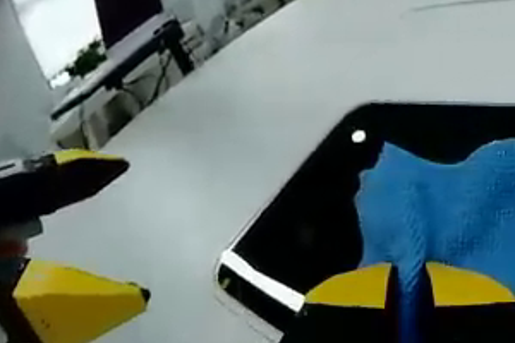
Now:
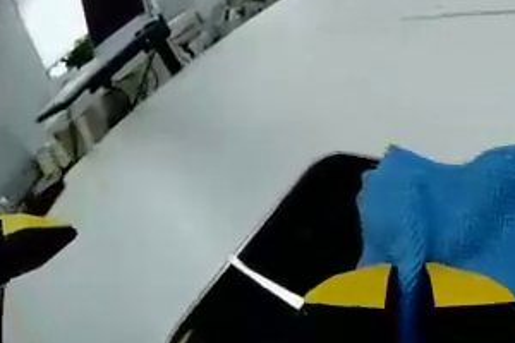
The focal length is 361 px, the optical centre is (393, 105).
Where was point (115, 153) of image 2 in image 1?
[137, 140]
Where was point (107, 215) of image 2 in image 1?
[135, 189]
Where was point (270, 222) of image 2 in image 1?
[311, 163]
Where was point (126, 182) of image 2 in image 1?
[153, 160]
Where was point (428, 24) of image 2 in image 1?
[436, 13]
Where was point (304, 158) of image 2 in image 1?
[336, 117]
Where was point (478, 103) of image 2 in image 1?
[485, 65]
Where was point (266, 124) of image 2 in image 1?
[295, 97]
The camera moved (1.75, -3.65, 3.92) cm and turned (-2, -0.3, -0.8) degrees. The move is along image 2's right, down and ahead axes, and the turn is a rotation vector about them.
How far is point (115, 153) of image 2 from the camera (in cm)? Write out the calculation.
Match in image 1: (137, 140)
Lens distortion: too large to triangulate
Estimated depth ≈ 38.8 cm
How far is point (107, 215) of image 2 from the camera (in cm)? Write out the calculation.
Match in image 1: (135, 189)
Lens distortion: too large to triangulate
Estimated depth ≈ 26.2 cm
